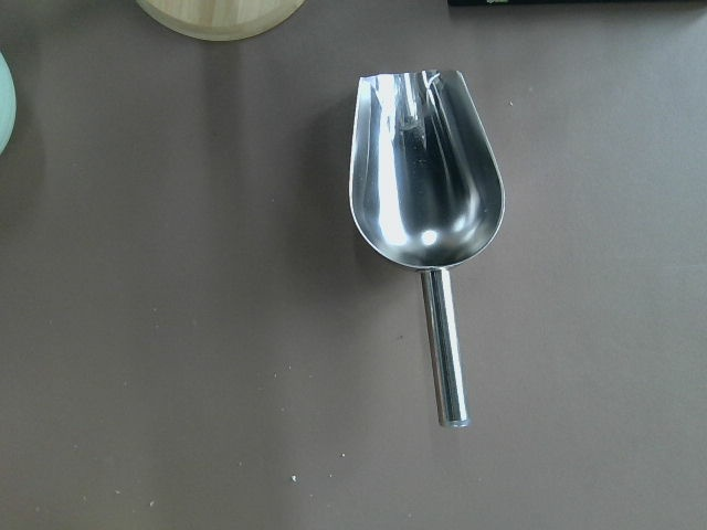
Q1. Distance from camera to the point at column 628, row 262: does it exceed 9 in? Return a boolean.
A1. true

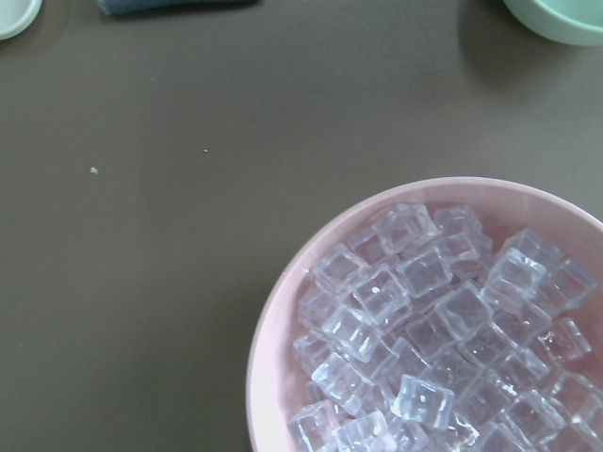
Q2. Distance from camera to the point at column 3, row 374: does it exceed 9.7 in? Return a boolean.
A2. true

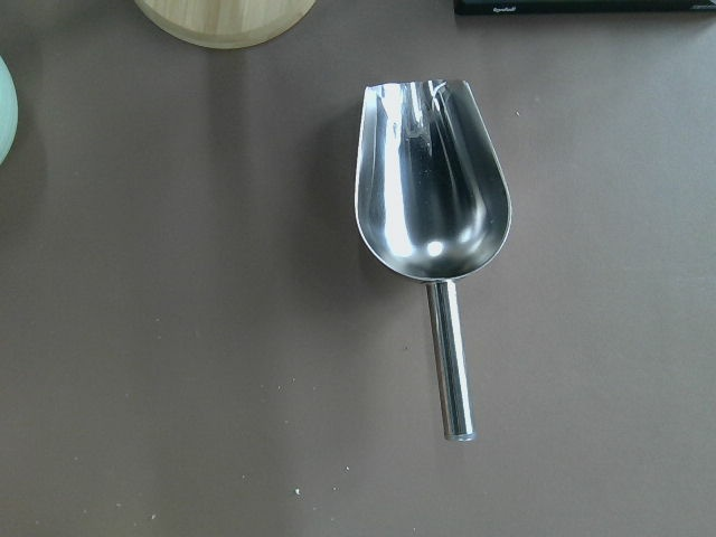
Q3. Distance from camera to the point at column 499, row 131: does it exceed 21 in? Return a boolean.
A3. false

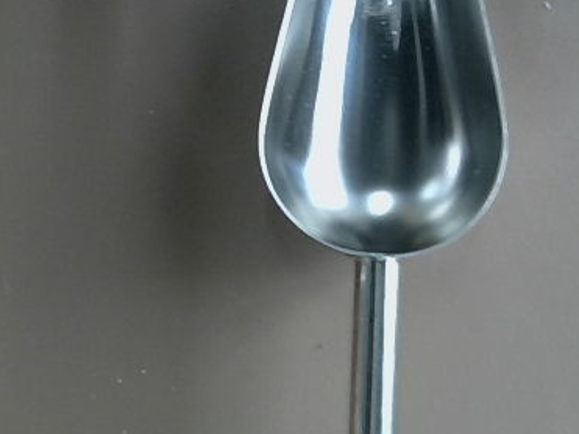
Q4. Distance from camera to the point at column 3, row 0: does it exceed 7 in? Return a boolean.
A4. true

